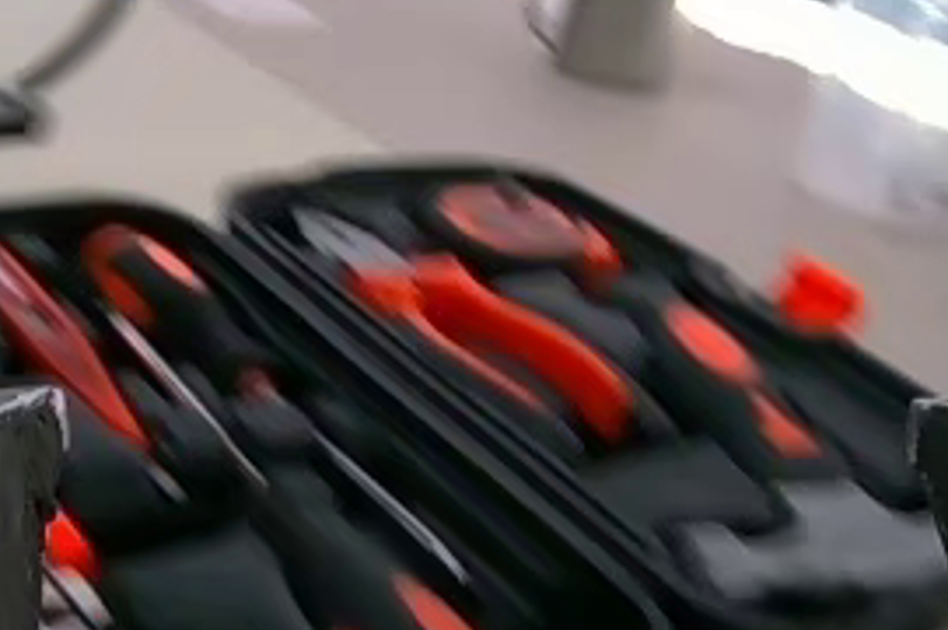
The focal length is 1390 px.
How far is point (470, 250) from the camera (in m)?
0.444
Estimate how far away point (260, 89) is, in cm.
64.8
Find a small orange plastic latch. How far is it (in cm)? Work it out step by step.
Location: (816, 299)
Edge pixels: (782, 281), (860, 321)
Apparent span = √((860 − 782)² + (321 − 281)²) = 88 px
Actual span ≈ 2.8 cm
Depth = focal length × actual span ÷ apparent span = 1390 × 2.8 ÷ 88 = 44.2 cm
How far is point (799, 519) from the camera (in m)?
0.339
